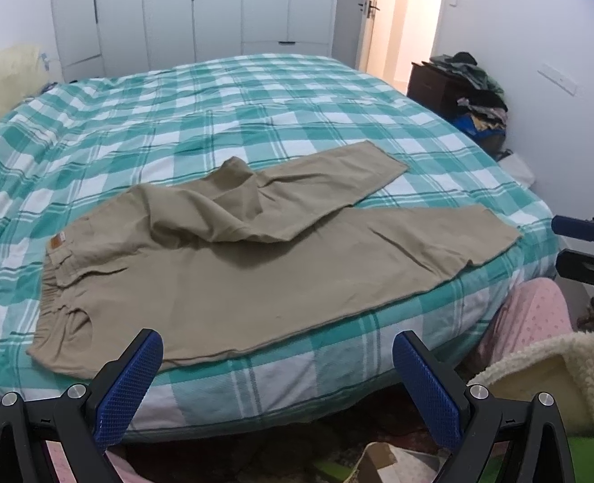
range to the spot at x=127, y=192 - 501 millimetres
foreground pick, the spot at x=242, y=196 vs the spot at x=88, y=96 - The spot at x=242, y=196
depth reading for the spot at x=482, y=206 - 566 millimetres
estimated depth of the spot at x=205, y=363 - 290 millimetres
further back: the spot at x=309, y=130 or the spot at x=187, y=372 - The spot at x=309, y=130
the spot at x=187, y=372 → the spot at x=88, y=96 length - 1359 millimetres
